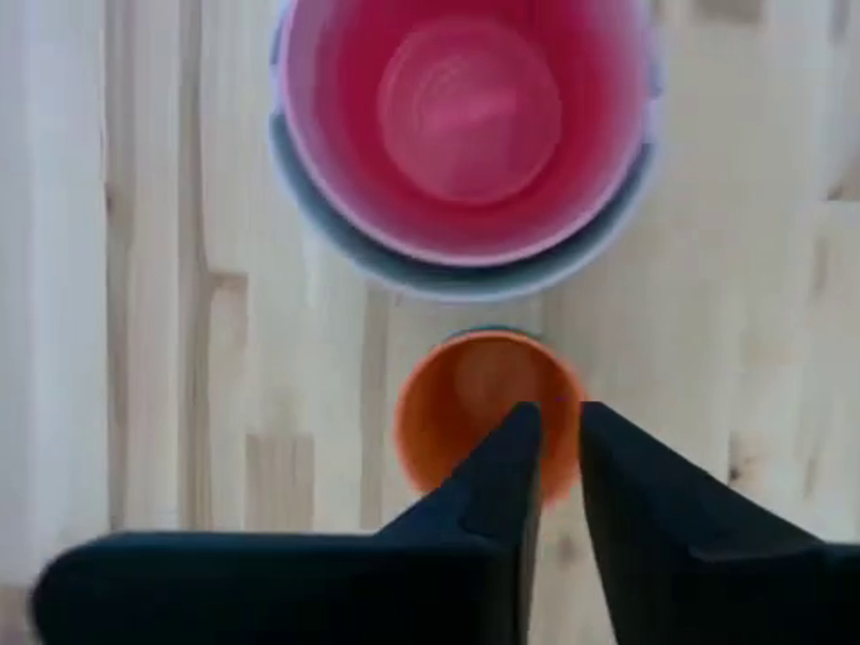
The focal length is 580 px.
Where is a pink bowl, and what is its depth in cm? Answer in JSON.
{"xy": [464, 101], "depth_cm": 29.5}
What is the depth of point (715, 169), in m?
0.356
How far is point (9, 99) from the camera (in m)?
0.346
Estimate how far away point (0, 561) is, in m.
0.368
